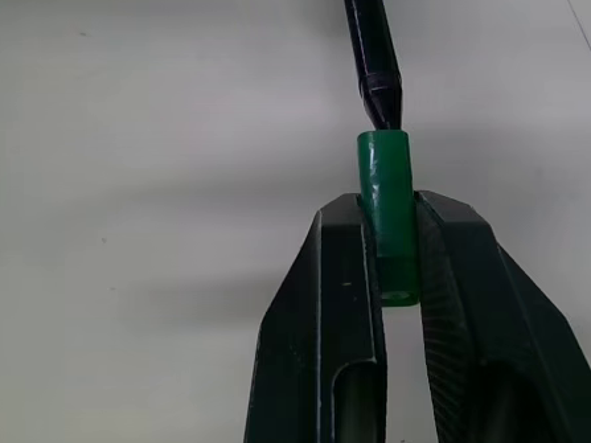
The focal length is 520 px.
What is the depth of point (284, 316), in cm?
6.7
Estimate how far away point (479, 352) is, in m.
0.060
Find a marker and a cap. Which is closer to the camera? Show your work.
Marker: at (364, 13), depth ≈ 12.1 cm
Cap: at (382, 200), depth ≈ 9.6 cm
Comparison: 9.6 < 12.1
Answer: cap
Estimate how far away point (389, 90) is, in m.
0.113
